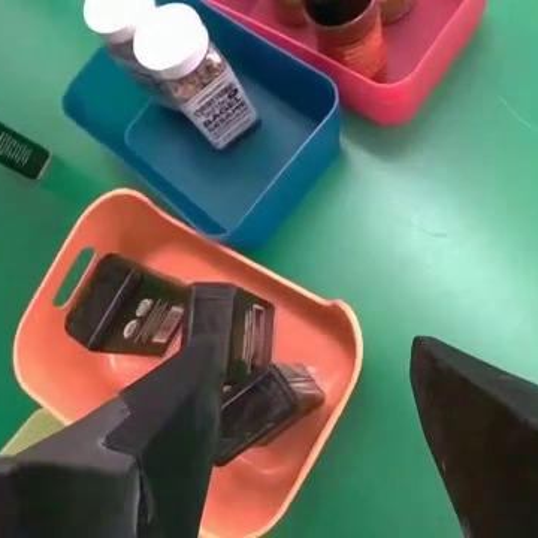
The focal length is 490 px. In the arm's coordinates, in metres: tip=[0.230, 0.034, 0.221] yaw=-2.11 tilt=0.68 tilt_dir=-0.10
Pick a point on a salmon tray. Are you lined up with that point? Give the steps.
Salmon tray: pixel (56, 286)
Spot straight below the gripper: (401, 379)
Gap right in the picture ≈ -0.213 m
Gap up in the picture ≈ 0.059 m
Picture right, in the arm's axes = (cos(yaw), sin(yaw)) = (cos(-2.11), sin(-2.11)) = (-0.513, -0.858)
Picture up, in the arm's axes = (-sin(yaw), cos(yaw)) = (0.858, -0.513)
Move = gap right × picture right + gap up × picture up = -0.213 × (-0.513, -0.858) + 0.059 × (0.858, -0.513) = (0.160, 0.152) m
Target = tip + move = (0.230, 0.034) + (0.160, 0.152) = (0.390, 0.186) m
Length of the move = √(0.160² + 0.152²) = 0.221 m
Lined up (within 0.02 m)? 0.221 ≥ 0.02, so no
